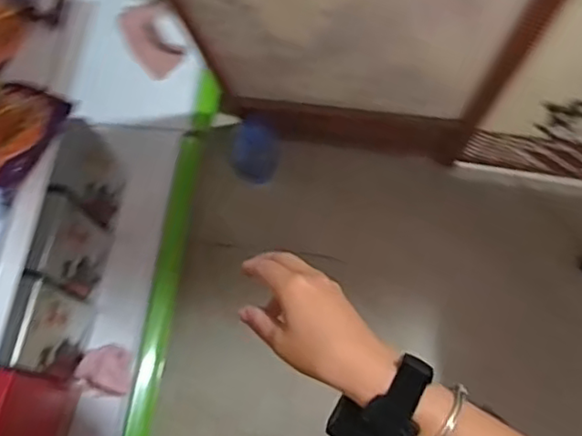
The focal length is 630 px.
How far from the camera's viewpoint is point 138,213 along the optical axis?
4.622ft

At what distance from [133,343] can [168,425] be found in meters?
0.191

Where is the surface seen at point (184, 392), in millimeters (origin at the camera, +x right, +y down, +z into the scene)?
(-234, 366, 1443)

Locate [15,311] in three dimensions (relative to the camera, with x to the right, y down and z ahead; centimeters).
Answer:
(-44.6, 14.3, 104.8)

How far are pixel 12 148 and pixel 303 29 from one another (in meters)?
0.445

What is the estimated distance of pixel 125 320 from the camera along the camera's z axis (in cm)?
138.5

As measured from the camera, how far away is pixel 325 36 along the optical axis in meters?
0.913

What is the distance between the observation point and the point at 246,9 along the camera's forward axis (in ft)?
2.905

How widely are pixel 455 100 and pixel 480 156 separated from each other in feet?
1.147

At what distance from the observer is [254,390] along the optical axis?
1435mm

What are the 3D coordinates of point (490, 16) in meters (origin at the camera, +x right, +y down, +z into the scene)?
(0.269, -0.275, 0.825)

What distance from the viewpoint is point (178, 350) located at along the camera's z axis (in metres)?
1.477

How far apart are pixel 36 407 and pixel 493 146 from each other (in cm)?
102.4

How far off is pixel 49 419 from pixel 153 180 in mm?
516

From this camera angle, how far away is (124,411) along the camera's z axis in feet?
4.206

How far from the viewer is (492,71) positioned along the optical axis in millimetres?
987

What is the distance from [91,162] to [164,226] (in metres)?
0.250

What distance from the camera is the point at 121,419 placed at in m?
1.276
